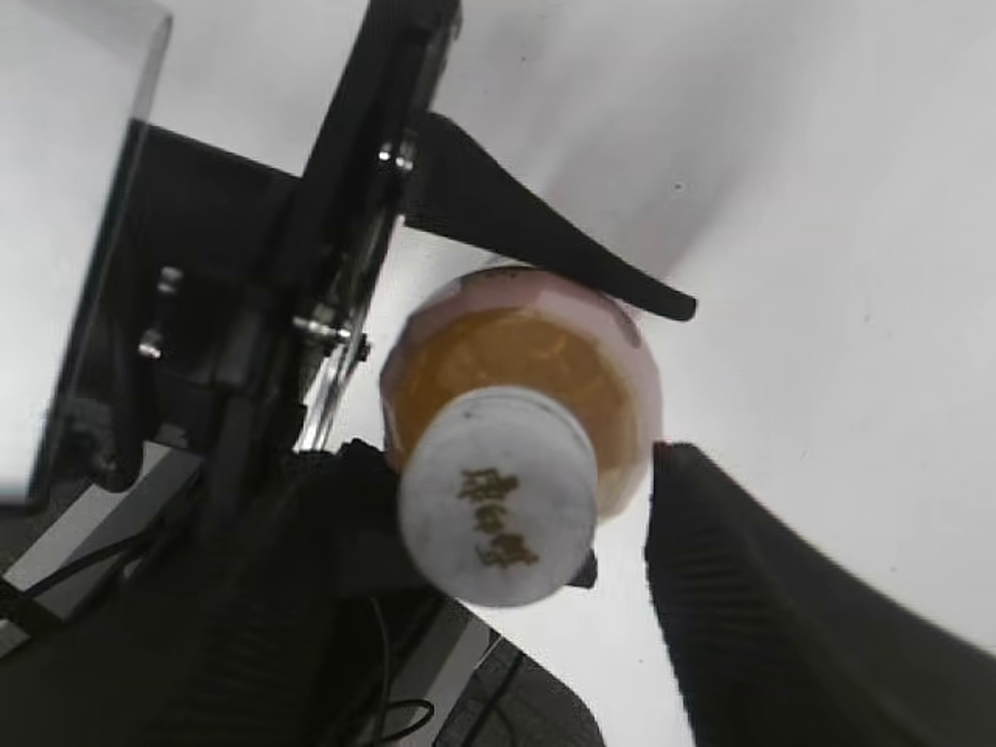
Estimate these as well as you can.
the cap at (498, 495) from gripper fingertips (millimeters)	10
